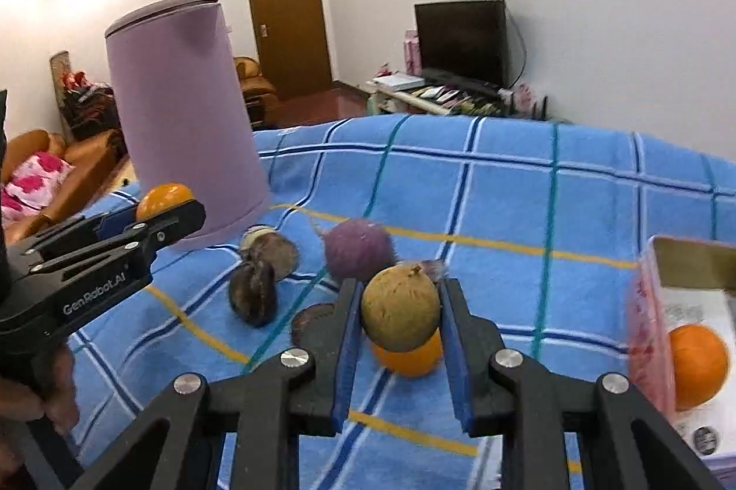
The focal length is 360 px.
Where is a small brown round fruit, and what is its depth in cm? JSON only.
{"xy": [400, 310], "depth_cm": 10.5}
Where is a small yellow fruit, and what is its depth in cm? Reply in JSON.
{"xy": [164, 197], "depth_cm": 17.9}
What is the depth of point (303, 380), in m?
0.072
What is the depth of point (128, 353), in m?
0.184
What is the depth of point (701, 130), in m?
0.895
